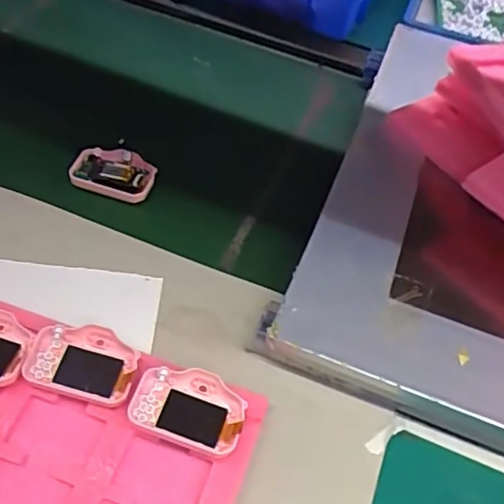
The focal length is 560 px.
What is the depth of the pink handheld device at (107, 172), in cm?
58.9
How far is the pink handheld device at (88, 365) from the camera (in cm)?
45.2
